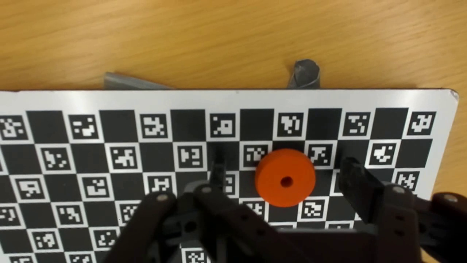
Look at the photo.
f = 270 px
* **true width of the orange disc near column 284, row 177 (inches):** 1.4
